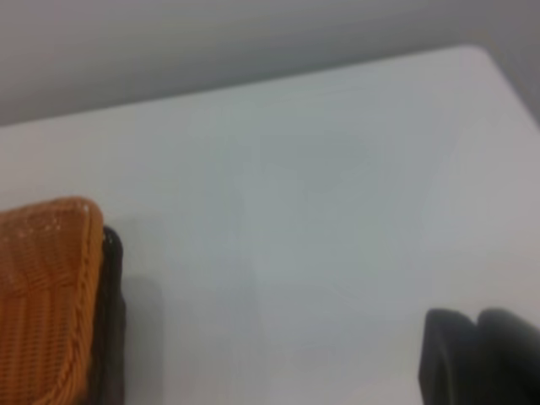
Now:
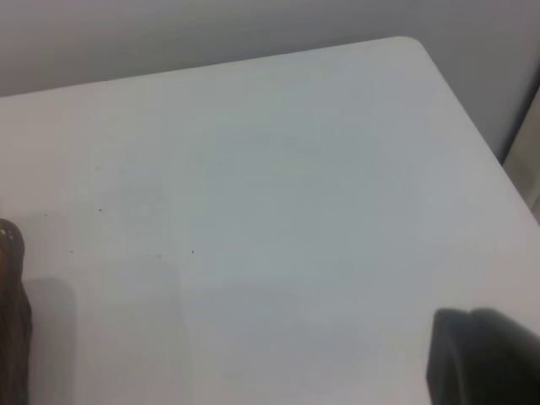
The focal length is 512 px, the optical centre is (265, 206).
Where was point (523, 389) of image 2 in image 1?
on the gripper
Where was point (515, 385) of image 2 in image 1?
on the gripper
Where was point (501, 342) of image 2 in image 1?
on the gripper
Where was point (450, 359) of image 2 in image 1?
on the gripper
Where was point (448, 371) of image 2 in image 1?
on the gripper
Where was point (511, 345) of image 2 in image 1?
on the gripper
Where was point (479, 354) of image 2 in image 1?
on the gripper
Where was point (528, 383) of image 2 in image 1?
on the gripper
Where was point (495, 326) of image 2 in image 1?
on the gripper
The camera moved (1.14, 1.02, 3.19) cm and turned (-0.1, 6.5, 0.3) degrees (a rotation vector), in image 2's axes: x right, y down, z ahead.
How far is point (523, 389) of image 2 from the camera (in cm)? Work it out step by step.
Same point in image 1: it moves with the camera, so can't triangulate
Estimated depth ≈ 8.8 cm
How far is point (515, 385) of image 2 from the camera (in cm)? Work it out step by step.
Same point in image 1: it moves with the camera, so can't triangulate
Estimated depth ≈ 9.0 cm
